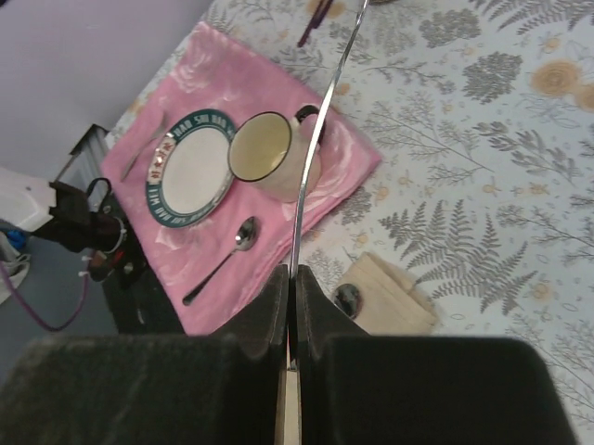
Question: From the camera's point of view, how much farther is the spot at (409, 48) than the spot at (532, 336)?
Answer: 13.9 centimeters

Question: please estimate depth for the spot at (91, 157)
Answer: 78.6 centimeters

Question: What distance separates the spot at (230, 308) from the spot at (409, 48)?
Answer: 39.8 centimeters

